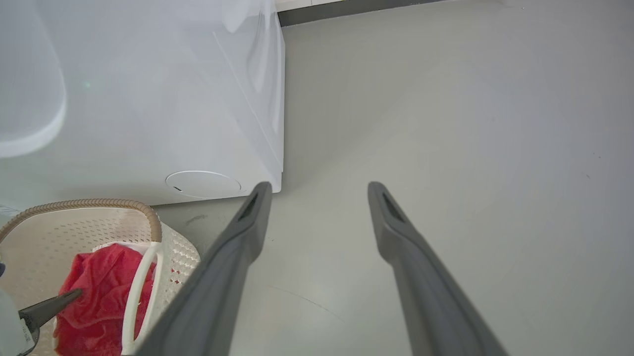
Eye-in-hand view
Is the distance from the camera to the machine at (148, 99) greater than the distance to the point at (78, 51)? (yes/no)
yes
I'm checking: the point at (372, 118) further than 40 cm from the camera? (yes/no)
yes
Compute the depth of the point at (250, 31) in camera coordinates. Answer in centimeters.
38.2 cm
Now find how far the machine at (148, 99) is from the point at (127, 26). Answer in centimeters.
7.6 cm
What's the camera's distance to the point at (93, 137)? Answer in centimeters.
27.8 cm
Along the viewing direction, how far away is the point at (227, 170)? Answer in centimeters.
36.8 cm
